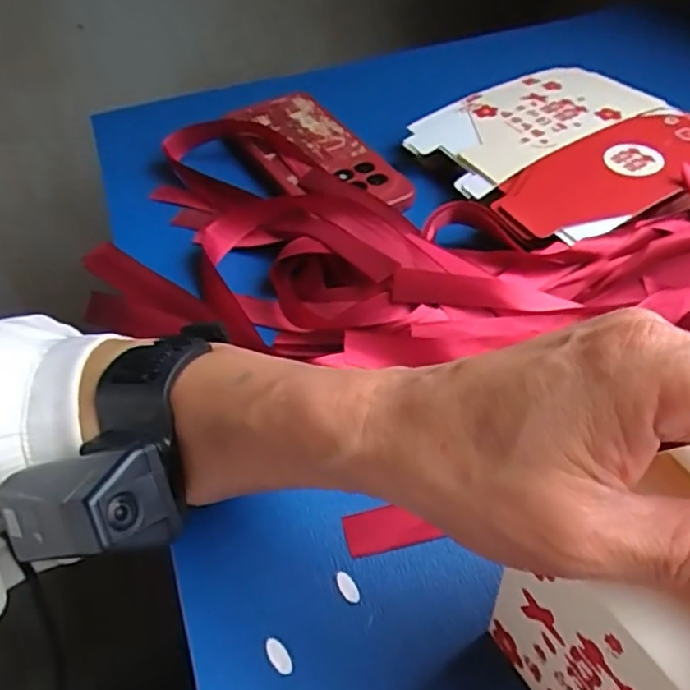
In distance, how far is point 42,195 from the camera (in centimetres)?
81.4

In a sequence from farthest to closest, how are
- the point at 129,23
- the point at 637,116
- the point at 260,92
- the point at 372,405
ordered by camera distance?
the point at 129,23, the point at 260,92, the point at 637,116, the point at 372,405

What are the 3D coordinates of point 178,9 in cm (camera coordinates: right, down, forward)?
(-18.8, -38.3, 72.1)

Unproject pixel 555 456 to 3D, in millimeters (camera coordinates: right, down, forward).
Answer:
(48, 25, 137)

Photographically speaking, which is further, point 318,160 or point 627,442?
point 318,160

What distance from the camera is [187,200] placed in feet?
1.38

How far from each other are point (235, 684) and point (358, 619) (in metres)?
0.05

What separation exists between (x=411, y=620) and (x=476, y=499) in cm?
11.3

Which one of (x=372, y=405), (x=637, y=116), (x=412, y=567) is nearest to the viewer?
(x=372, y=405)

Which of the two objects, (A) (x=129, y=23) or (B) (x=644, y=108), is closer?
(B) (x=644, y=108)

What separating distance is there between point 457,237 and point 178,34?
1.876 feet

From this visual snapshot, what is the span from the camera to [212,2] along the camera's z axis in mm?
707

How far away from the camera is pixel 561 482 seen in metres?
0.14

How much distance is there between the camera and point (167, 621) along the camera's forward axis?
55.8 cm

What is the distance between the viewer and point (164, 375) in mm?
221

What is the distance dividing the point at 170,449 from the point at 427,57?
456 mm

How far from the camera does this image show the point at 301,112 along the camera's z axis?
18.55 inches

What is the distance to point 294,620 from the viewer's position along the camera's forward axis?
0.756 ft

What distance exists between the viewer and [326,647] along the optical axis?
0.739 ft

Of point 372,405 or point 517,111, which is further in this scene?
point 517,111

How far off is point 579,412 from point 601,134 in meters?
0.34

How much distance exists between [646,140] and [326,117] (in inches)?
8.93

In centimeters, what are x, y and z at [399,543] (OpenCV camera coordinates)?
(2.3, 8.3, 25.4)
